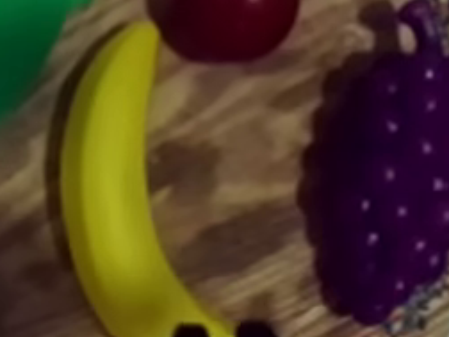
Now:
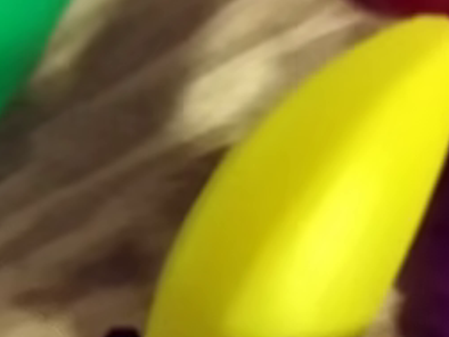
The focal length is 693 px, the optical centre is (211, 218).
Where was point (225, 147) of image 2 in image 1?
[167, 142]
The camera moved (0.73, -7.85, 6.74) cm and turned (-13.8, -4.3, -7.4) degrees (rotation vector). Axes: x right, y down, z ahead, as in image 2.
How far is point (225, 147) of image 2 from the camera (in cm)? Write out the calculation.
In image 1: (167, 142)
Lens distortion: small
With the camera's turn undone = (167, 142) rotated by (13.8, 4.3, 7.4) degrees = (240, -36)
Disparity in y = -36 - 147 = -183 px
Pixels from centre = -36 - 218 = -254 px
Depth = (focal length * move down - pixels from centre * move ahead) / disparity = (693 * (-7.85) - (-254) * 6.74) / (-183) = (-5440.05 - (-1711.96)) / (-183) = -3728.09 / (-183) = 20.4 cm
